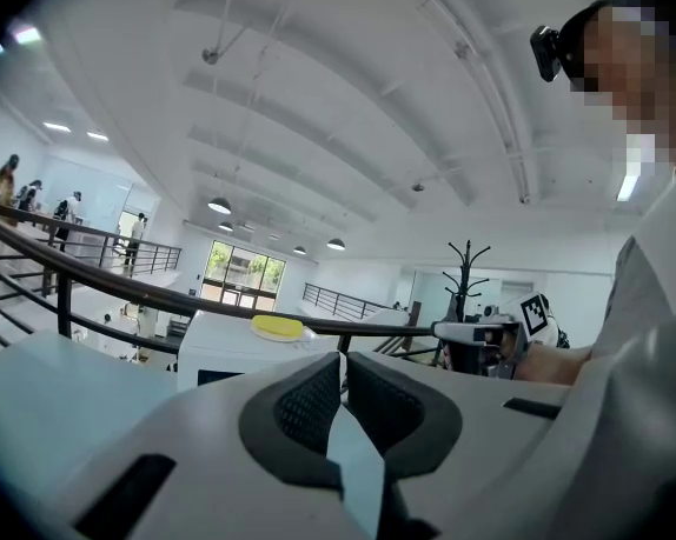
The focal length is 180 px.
Operator: How far does the point at 382,241 lie from the point of view of this shot, in feet?
Robot: 17.7
Operator: Based on this photo, what's the distance between the point at 382,241 and the point at 209,125, in feet?
Robot: 17.8
Operator: How far into the scene is the point at 304,306, counting from the camera, in feet?
Robot: 22.9
Operator: Camera distance of the point at 336,175, in feet?
Robot: 13.1
Operator: How far is the point at 290,280 beyond the point at 209,125 as seen from the camera, in feet?
Robot: 14.7
Operator: From where this photo was taken, how far away is the point at 352,106, in feet?
Robot: 6.7
